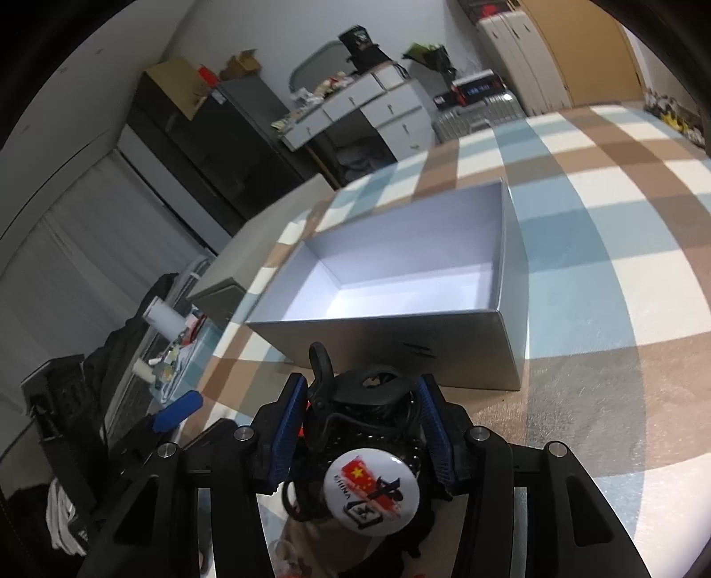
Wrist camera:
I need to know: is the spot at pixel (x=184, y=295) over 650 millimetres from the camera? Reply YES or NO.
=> YES.
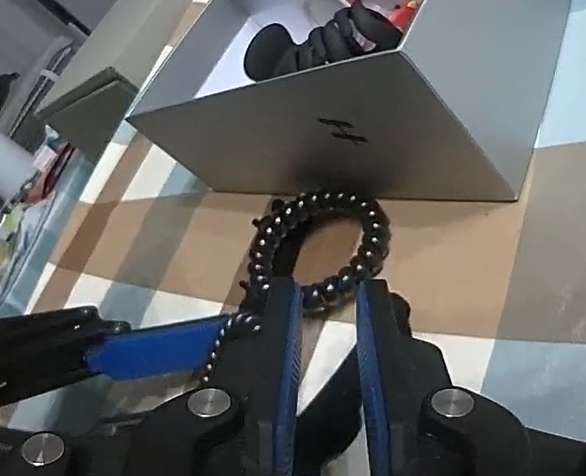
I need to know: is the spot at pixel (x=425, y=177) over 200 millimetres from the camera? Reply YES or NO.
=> NO.
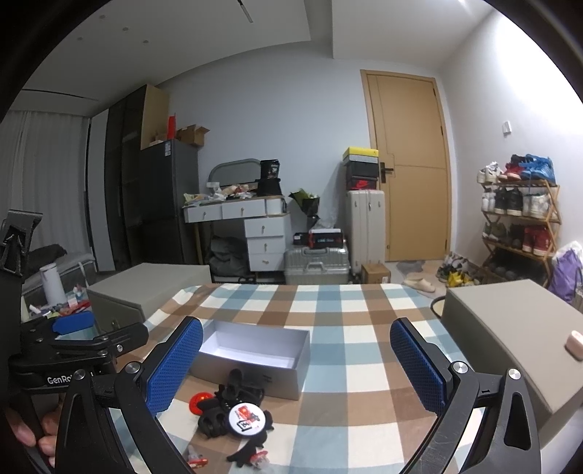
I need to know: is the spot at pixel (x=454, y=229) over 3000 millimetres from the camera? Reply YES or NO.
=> NO.
